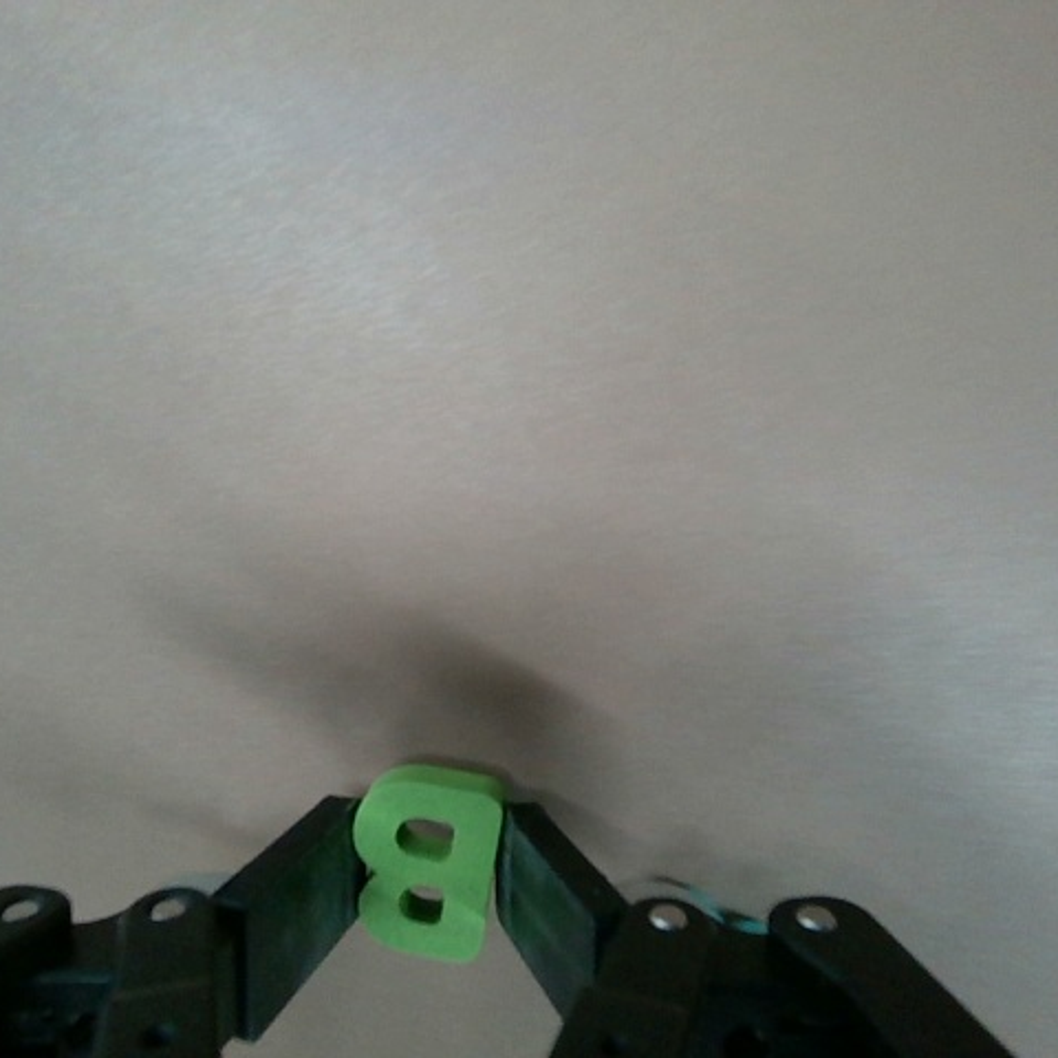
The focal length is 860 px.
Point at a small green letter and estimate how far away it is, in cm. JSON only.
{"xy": [426, 827], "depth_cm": 14.7}
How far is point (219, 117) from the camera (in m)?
0.15
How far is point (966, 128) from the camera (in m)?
0.14
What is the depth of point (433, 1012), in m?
0.16
